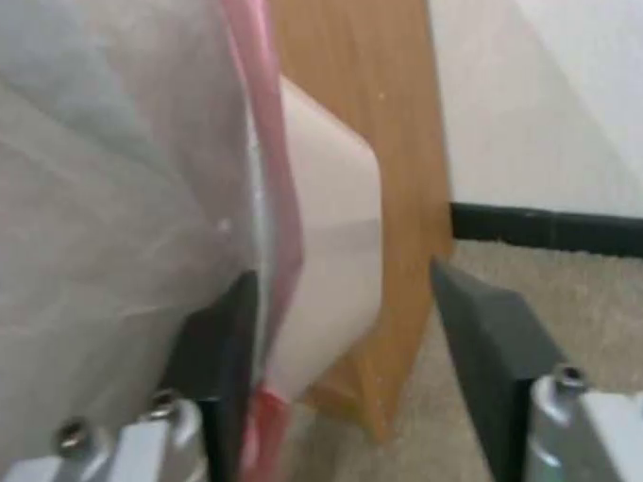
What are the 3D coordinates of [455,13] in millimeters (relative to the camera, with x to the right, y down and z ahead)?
(182, -232, 630)

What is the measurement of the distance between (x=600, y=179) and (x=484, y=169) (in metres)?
0.160

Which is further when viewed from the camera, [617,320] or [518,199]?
[518,199]

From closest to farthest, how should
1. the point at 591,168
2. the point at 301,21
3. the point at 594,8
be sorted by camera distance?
the point at 301,21
the point at 594,8
the point at 591,168

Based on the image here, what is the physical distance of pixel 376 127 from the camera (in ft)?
1.818

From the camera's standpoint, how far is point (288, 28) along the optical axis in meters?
0.409

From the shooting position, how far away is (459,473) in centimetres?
55.8

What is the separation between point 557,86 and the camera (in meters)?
0.619

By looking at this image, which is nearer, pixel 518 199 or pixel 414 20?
pixel 414 20

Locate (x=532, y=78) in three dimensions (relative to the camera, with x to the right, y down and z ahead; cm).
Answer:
(28.6, -16.6, 63.1)

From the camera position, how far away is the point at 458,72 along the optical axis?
67.4 centimetres

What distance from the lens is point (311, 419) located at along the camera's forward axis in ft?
2.197

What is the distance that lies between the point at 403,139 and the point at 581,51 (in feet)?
0.763

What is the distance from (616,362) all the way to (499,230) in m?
0.232

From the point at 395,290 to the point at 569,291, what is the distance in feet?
0.853

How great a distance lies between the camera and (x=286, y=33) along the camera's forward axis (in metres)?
0.406

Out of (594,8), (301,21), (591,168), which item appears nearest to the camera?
(301,21)

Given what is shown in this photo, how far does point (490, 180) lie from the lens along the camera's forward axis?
745 mm

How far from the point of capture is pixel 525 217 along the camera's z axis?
0.725m

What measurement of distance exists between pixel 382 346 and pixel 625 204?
0.392m

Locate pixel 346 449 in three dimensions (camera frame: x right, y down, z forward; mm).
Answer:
(33, 215, 624)

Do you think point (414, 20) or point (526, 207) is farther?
point (526, 207)

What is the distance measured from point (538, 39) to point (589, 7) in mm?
62
